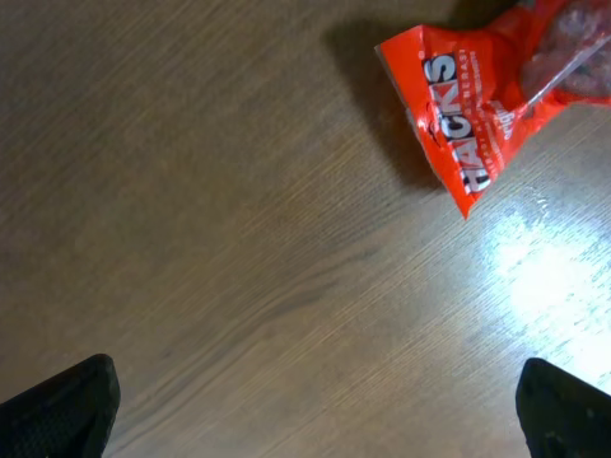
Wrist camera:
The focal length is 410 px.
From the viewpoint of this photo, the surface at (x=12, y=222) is 28.5 cm away.
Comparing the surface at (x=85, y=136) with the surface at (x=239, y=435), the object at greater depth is the surface at (x=239, y=435).
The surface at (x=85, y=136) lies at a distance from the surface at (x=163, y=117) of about 5.3 cm.
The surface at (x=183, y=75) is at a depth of 26.9 cm.
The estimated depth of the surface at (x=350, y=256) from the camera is 29.2 cm.
